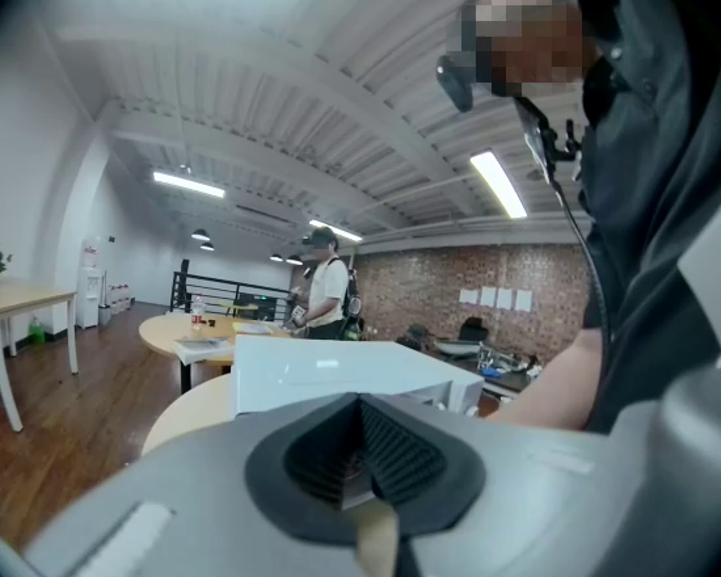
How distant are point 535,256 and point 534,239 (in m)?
0.25

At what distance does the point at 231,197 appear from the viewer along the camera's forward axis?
3.49 m

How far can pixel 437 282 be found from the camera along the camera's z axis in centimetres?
343.3

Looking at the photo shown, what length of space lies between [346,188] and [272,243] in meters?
3.01

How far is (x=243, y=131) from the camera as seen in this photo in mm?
1881

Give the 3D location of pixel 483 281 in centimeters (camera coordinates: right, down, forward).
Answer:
(188.8, -12.6, 279.2)

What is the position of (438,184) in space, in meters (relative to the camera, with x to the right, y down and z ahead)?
(0.853, -1.146, 1.971)

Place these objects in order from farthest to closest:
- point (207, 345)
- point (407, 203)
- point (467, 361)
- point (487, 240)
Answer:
1. point (407, 203)
2. point (487, 240)
3. point (467, 361)
4. point (207, 345)

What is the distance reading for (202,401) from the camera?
35.9 cm

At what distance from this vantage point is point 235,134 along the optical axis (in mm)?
1908

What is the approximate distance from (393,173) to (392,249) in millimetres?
2016

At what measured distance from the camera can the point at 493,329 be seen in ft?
8.29

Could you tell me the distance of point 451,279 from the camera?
3223 millimetres

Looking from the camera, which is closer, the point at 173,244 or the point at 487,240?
the point at 487,240

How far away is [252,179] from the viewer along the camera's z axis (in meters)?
3.07

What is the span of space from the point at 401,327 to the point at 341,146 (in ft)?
10.52

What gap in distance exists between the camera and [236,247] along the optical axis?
460.3 centimetres

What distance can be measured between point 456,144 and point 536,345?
2.60 m

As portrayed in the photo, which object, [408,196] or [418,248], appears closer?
[408,196]

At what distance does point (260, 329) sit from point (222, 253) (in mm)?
4518

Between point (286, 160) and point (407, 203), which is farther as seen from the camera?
point (407, 203)

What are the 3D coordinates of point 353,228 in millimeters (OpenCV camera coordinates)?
(-176, -1511, 4898)

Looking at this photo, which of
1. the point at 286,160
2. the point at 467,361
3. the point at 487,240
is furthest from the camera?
the point at 487,240
